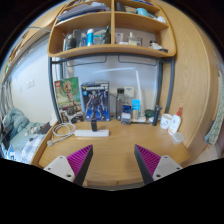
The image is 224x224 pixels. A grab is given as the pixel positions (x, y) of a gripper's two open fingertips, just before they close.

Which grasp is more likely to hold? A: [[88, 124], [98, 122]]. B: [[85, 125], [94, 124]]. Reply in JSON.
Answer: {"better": "A", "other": "finger_hits_object"}

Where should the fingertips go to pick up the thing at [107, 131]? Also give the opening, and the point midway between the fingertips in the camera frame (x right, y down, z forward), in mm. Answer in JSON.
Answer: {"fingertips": [[88, 125], [99, 124]], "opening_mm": 70, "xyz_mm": [-112, 81, 527]}

